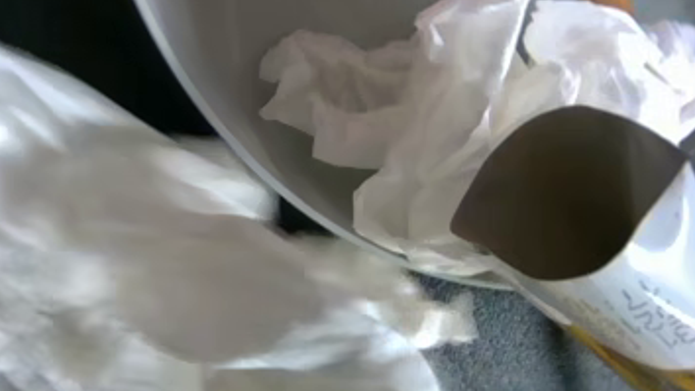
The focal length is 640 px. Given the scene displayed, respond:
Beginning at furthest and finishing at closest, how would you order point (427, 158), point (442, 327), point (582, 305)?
point (442, 327) > point (427, 158) > point (582, 305)

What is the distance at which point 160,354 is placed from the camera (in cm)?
11.5

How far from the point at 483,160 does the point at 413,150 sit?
0.01 metres

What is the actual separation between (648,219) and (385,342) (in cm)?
6.3

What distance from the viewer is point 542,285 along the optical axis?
0.08 meters

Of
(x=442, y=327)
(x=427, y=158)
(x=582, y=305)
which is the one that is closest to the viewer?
(x=582, y=305)

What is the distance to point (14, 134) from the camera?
113mm

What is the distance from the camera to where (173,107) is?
0.414 feet

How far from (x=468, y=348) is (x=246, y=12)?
96 millimetres

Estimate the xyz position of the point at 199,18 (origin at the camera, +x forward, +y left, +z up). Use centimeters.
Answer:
(11.2, 2.6, 3.1)

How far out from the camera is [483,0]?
0.306ft

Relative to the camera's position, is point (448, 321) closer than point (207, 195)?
No

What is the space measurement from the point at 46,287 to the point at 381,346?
0.07m

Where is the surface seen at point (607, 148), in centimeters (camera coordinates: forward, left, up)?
(8.4, -3.1, 0.6)

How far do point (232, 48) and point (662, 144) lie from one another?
2.82 inches

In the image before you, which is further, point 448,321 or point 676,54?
point 448,321

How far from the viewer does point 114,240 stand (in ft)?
0.38

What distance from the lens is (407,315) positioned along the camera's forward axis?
134 millimetres

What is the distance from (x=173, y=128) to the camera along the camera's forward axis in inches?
5.00

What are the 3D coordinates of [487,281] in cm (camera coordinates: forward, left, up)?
(12.8, -2.6, -1.7)

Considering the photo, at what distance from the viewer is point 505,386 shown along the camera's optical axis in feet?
0.55

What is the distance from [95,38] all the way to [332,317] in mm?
71

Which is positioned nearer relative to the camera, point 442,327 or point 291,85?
point 291,85
